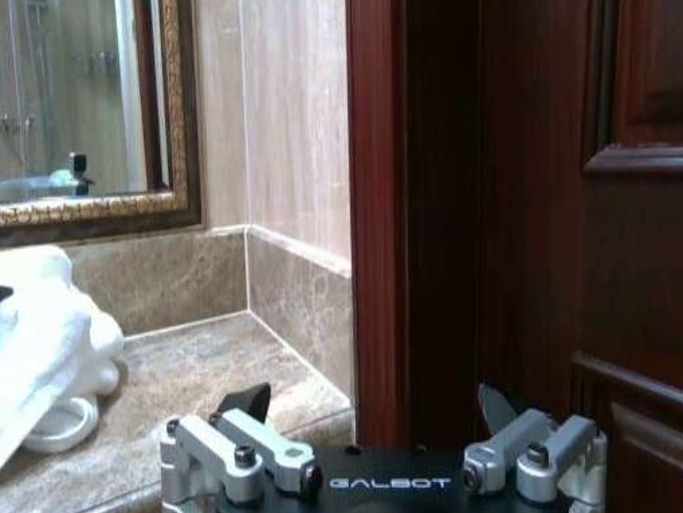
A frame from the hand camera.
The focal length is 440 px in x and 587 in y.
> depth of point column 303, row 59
I'd estimate 58.7 cm.
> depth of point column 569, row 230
I'd estimate 37.7 cm.
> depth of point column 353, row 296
I'd estimate 47.6 cm.
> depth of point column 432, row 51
I'd estimate 41.8 cm.
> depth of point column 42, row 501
I'd estimate 39.1 cm.
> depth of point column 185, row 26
I'd estimate 71.6 cm.
